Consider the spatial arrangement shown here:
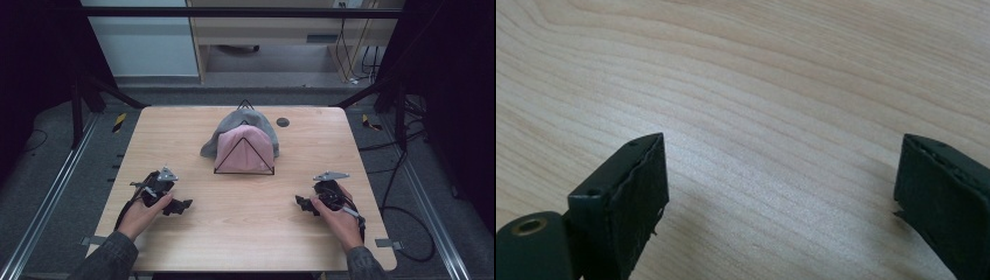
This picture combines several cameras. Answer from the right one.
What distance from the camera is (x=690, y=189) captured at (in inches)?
4.55

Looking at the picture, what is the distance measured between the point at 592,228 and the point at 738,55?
0.316 feet

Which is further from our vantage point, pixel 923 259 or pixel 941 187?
pixel 923 259

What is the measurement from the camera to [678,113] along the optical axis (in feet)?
0.42

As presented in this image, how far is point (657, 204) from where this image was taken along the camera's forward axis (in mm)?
88

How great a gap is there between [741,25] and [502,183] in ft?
0.40

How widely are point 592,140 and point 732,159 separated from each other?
6.1 centimetres

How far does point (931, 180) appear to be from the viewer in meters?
0.07

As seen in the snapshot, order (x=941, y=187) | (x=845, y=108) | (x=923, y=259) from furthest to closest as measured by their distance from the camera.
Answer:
(x=845, y=108) > (x=923, y=259) > (x=941, y=187)

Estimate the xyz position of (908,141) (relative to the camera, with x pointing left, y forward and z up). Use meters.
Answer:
(-0.046, 0.082, 0.000)

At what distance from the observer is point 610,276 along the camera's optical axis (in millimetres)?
67

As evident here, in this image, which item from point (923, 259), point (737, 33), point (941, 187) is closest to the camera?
point (941, 187)

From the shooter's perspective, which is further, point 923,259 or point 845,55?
point 845,55

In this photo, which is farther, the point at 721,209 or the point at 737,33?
the point at 737,33

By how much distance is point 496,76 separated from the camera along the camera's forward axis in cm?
15.0

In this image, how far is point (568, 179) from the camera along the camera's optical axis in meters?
0.12

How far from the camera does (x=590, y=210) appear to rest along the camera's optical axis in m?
0.06

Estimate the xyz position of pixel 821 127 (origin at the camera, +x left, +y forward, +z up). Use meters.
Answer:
(-0.031, 0.118, 0.005)

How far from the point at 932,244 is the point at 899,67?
0.08 meters

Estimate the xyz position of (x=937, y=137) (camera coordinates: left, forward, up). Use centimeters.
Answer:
(-7.2, 11.1, 0.1)

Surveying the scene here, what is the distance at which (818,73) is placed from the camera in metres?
0.13

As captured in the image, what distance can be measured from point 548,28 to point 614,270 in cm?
14.5

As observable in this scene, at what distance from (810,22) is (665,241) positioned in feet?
0.37
